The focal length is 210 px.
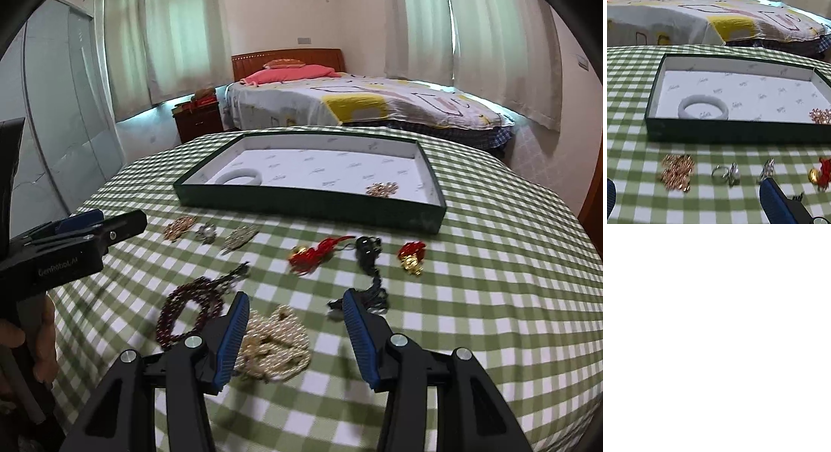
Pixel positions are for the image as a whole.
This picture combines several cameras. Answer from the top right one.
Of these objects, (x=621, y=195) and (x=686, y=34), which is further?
(x=686, y=34)

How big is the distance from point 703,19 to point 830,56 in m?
1.50

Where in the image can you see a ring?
(725, 173)

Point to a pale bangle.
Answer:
(703, 108)

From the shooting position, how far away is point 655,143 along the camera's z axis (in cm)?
23.1

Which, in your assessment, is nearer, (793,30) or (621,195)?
(621,195)

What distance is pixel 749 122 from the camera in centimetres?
22.9

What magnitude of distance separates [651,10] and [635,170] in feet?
2.53

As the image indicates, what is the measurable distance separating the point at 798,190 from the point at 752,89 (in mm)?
214

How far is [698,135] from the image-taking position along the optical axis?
234mm

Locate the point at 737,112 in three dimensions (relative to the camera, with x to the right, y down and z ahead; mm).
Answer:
(27, 0, 305)

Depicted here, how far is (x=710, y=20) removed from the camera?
0.60 metres

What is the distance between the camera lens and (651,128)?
0.719ft

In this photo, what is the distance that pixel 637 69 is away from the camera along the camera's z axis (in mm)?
395

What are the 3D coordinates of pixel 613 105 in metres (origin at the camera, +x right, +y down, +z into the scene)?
(-0.158, -0.011, 0.281)

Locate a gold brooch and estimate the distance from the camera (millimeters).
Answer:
(822, 116), 307 millimeters

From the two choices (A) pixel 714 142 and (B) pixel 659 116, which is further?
(B) pixel 659 116

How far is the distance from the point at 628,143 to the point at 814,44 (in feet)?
4.72

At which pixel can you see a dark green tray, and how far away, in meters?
(755, 134), 0.242 meters

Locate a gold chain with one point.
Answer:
(677, 172)

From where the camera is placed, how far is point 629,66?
0.40 m

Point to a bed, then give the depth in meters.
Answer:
(688,18), 0.639 meters

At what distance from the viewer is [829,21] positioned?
1.51 meters
